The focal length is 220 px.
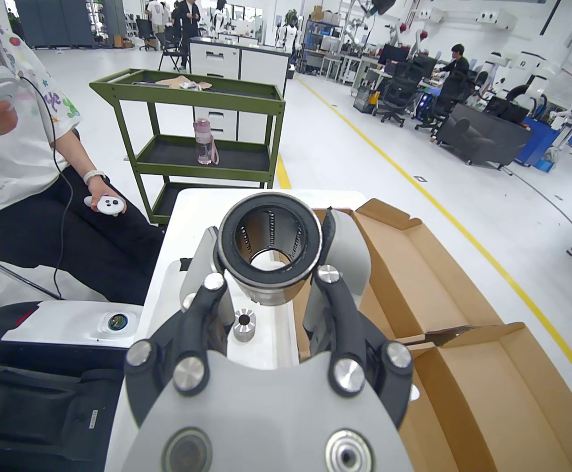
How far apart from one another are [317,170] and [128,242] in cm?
168.5

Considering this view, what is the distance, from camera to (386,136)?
3040 millimetres

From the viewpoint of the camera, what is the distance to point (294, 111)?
3.257m

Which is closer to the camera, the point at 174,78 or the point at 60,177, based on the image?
the point at 60,177

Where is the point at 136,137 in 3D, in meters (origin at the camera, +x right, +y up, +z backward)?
(-1.423, 0.871, -2.060)

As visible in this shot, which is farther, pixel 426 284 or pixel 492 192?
pixel 492 192

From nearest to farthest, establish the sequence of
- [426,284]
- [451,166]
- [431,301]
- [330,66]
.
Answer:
[431,301] < [426,284] < [451,166] < [330,66]

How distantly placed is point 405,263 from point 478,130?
3.303 metres

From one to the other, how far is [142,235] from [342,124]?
3.164 meters

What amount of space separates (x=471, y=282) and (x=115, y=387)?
938 millimetres

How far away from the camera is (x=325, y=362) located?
61 mm

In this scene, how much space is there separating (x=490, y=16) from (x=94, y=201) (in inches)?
284.28

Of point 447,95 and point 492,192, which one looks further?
point 447,95

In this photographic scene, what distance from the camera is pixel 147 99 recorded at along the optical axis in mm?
746

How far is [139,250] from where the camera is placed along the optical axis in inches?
26.99

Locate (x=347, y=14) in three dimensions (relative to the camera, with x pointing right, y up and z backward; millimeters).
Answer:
(1518, 4759, -4497)

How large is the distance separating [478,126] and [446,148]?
1.849ft

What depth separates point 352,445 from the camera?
0.145 ft

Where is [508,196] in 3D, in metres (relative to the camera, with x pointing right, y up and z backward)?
(2.535, 0.319, -2.183)

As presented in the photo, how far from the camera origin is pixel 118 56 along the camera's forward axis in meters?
4.110

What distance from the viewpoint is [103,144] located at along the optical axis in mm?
1874

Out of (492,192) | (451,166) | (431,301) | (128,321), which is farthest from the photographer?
(451,166)

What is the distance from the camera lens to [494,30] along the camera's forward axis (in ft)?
12.225
